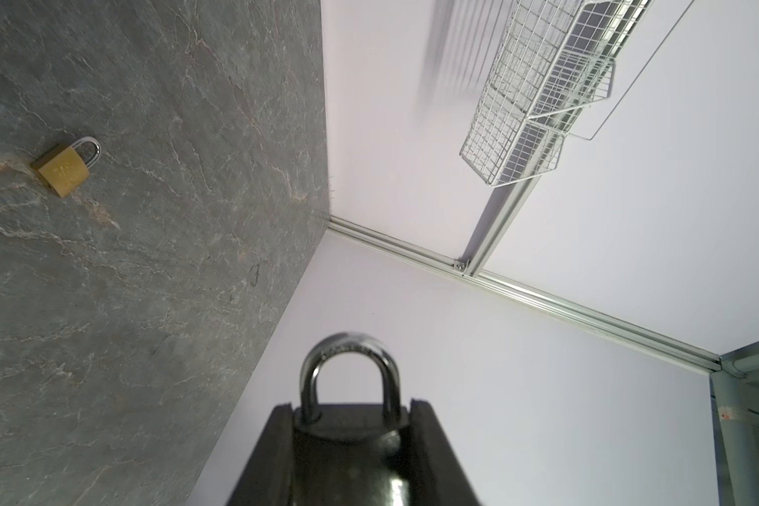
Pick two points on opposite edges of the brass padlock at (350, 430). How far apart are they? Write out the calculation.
Real span ≈ 2.6 cm
Endpoints: (294, 430), (404, 430)
Span in the image = 404 - 294 = 110 px
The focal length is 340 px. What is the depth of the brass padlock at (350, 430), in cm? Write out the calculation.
Distance from the camera = focal length * real span / span in the image = 340 * 2.6 / 110 = 8.0 cm
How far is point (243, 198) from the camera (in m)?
0.460
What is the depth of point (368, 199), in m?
0.846
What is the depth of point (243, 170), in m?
0.439
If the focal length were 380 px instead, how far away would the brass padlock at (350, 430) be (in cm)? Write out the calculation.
Distance from the camera = focal length * real span / span in the image = 380 * 2.6 / 110 = 9.0 cm
